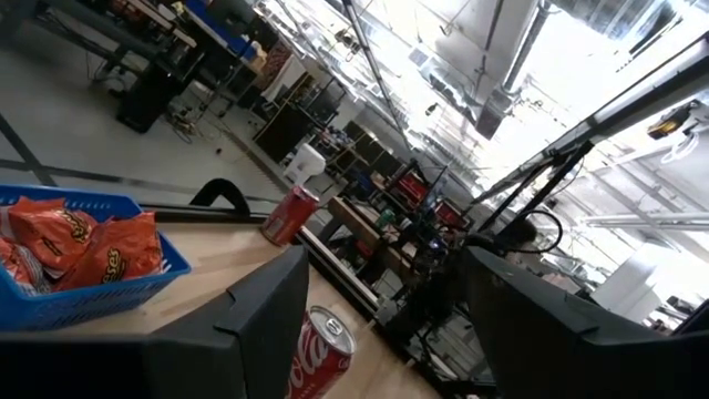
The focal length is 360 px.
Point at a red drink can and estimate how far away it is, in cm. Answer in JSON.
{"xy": [286, 220], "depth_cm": 71.3}
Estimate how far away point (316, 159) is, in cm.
546.9
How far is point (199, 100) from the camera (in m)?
4.997
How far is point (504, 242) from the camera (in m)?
0.663
